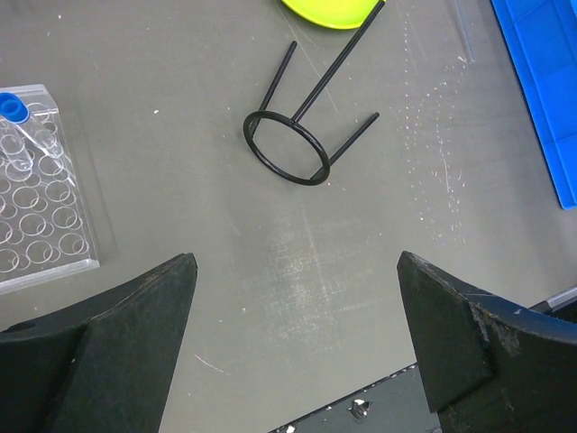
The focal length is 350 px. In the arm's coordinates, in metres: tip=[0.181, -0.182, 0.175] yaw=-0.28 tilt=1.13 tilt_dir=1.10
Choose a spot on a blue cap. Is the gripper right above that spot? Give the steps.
Blue cap: pixel (13, 108)
Going straight down, the gripper lands at: (229, 279)
Error right in the picture ≈ -0.140 m
Error up in the picture ≈ 0.089 m
Picture right, in the arm's axes = (cos(yaw), sin(yaw)) = (cos(-0.28), sin(-0.28)) = (0.961, -0.276)
Picture up, in the arm's axes = (-sin(yaw), cos(yaw)) = (0.276, 0.961)
Move = error right × picture right + error up × picture up = -0.140 × (0.961, -0.276) + 0.089 × (0.276, 0.961) = (-0.110, 0.124) m
Target = tip + move = (0.181, -0.182) + (-0.110, 0.124) = (0.071, -0.058) m
Length of the move = √((-0.110)² + 0.124²) = 0.166 m
Lined up (within 0.02 m)? 0.166 ≥ 0.02, so no
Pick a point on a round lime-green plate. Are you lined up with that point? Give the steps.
Round lime-green plate: pixel (334, 13)
Going straight down, the gripper lands at: (229, 279)
Error right in the picture ≈ 0.097 m
Error up in the picture ≈ 0.278 m
Picture right, in the arm's axes = (cos(yaw), sin(yaw)) = (cos(-0.28), sin(-0.28)) = (0.961, -0.276)
Picture up, in the arm's axes = (-sin(yaw), cos(yaw)) = (0.276, 0.961)
Move = error right × picture right + error up × picture up = 0.097 × (0.961, -0.276) + 0.278 × (0.276, 0.961) = (0.170, 0.240) m
Target = tip + move = (0.181, -0.182) + (0.170, 0.240) = (0.351, 0.058) m
Length of the move = √(0.170² + 0.240²) = 0.294 m
Lined up (within 0.02 m)? 0.294 ≥ 0.02, so no
